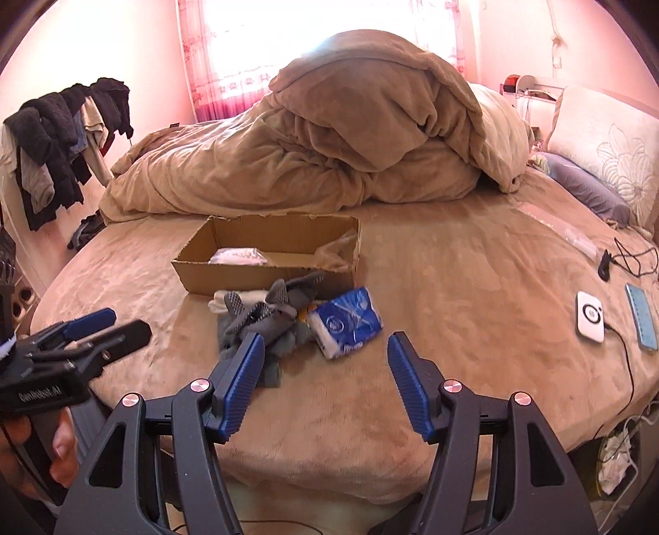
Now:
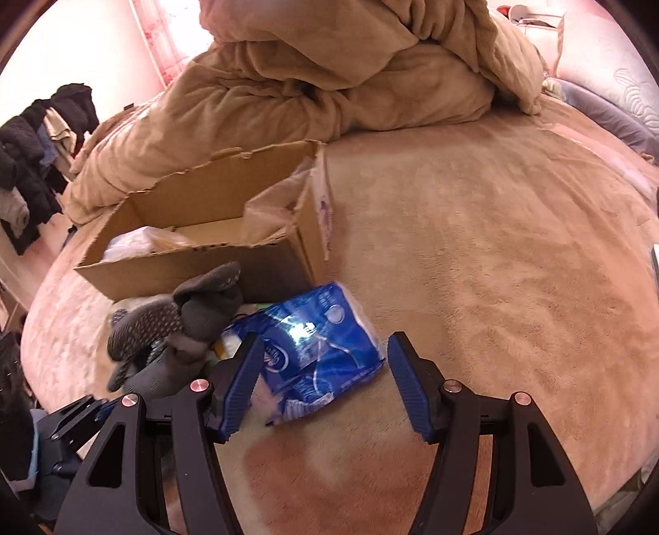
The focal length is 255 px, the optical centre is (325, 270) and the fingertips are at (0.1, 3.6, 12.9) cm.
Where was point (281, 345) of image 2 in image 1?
[340, 318]
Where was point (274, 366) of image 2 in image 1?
[336, 329]
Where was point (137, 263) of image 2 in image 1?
[239, 268]
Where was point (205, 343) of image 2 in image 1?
[296, 312]
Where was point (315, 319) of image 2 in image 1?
[355, 306]
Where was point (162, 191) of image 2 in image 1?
[242, 224]
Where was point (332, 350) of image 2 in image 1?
[362, 322]
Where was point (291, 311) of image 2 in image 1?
[345, 303]
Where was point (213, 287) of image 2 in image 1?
[310, 282]
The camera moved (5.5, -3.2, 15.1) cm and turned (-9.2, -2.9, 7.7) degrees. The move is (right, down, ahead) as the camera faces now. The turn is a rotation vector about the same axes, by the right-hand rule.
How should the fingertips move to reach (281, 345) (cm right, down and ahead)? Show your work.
In image 1: (340, 318)
Lens distortion: small
With the camera's turn undone = (340, 318) rotated by (9.2, 2.9, -7.7) degrees = (356, 273)
Disparity in x = 356 - 281 = 75 px
Pixels from centre = 356 - 325 = 31 px
Depth = (focal length · move right - pixels from centre · move ahead) / disparity = (255 · 5.5 - 31 · 15.1) / 75 = (1402.5 - 468.1) / 75 = 934.4 / 75 = 12.5 cm
Right of the camera ≈ -2.3 cm
Down from the camera ≈ 3.8 cm
From the fingertips = (right, down, depth) - fingertips = (-2.3, 3.8, 12.5) - (0.1, 3.6, 12.9) = (-2.4, 0.2, -0.4) cm
Would closing now pinch that exact spot? maybe
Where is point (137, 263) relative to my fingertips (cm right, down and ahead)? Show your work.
In image 1: (239, 268)
Lens distortion: too large to triangulate
Depth by eye ≈ 13.4 cm
Right of the camera ≈ -12.4 cm
Down from the camera ≈ -0.4 cm
From the fingertips = (right, down, depth) - fingertips = (-12.4, -0.4, 13.4) - (0.1, 3.6, 12.9) = (-12.5, -4.0, 0.5) cm
Would closing now pinch that exact spot? no
